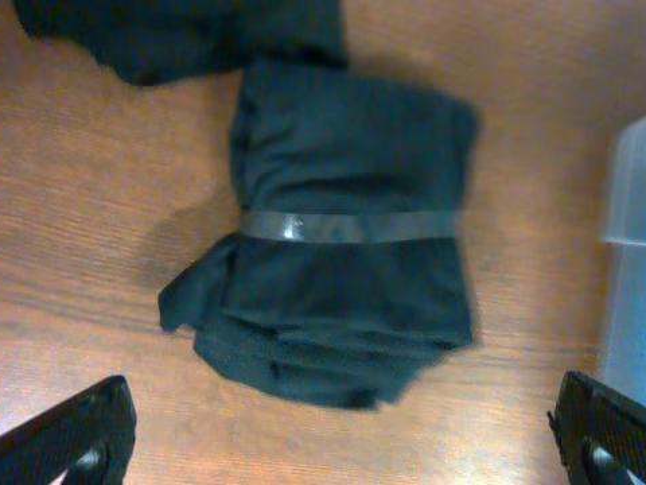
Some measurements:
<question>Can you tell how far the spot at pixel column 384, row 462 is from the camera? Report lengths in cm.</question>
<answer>From the look of it, the spot at pixel column 384, row 462 is 23.5 cm from the camera.</answer>
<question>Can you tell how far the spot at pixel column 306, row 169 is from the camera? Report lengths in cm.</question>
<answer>Along the camera's viewing axis, the spot at pixel column 306, row 169 is 19.5 cm out.</answer>
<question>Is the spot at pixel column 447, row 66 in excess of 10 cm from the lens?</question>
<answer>Yes.</answer>
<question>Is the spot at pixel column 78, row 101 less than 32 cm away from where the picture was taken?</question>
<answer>Yes.</answer>
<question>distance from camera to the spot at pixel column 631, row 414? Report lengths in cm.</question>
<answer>The depth of the spot at pixel column 631, row 414 is 6.9 cm.</answer>
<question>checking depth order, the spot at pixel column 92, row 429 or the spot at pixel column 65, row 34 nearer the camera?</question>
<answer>Between the spot at pixel column 92, row 429 and the spot at pixel column 65, row 34, the one more in the foreground is the spot at pixel column 92, row 429.</answer>
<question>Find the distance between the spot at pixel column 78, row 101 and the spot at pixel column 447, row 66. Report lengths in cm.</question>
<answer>The segment joining the spot at pixel column 78, row 101 and the spot at pixel column 447, row 66 has a length of 19.4 cm.</answer>
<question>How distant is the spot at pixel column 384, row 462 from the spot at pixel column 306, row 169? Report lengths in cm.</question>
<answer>Measured in 3D, the distance from the spot at pixel column 306, row 169 to the spot at pixel column 384, row 462 is 16.2 cm.</answer>
